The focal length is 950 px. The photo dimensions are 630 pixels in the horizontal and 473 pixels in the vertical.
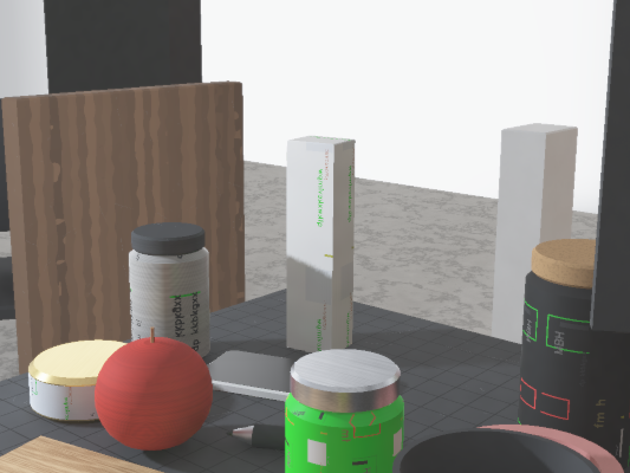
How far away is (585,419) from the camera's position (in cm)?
59.2

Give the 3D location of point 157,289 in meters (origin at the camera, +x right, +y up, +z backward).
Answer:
(-0.126, -0.042, -0.762)

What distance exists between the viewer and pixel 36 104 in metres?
1.661

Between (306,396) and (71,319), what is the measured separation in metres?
1.377

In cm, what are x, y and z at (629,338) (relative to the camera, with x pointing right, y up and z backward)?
(19.3, -6.3, -58.3)

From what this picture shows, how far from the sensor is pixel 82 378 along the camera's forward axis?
0.672 metres

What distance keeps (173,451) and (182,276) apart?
0.166 m

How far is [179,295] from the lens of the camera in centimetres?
76.5

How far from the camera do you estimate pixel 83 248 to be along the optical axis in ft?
5.869

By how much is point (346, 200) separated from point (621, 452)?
0.307 m

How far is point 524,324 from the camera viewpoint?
62.0 cm

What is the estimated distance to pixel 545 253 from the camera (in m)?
0.602

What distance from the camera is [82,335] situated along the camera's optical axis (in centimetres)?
182.0

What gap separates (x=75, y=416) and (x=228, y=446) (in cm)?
11.5
